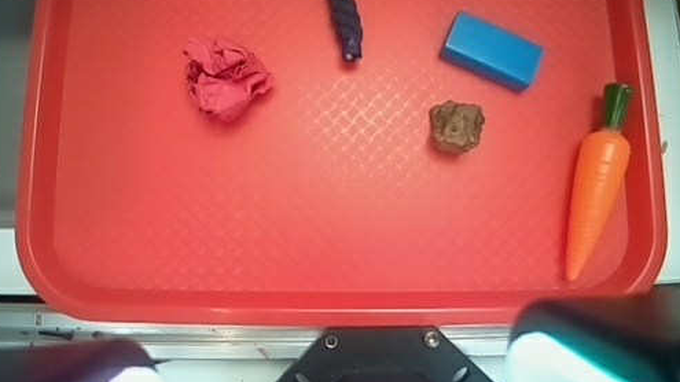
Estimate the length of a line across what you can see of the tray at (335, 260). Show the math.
Physical span ≈ 40.4 cm
Opposite edges: (28, 99), (653, 99)
Span in pixels = 653 - 28 = 625 px
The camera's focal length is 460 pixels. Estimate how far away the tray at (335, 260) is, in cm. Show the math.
Depth = focal length · physical span / span in pixels = 460 · 40.4 / 625 = 29.7 cm
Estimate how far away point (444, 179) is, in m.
0.295
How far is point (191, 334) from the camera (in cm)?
28.6
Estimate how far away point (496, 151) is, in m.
0.298
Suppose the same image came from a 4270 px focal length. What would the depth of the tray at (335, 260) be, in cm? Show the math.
Depth = focal length · physical span / span in pixels = 4270 · 40.4 / 625 = 276.0 cm
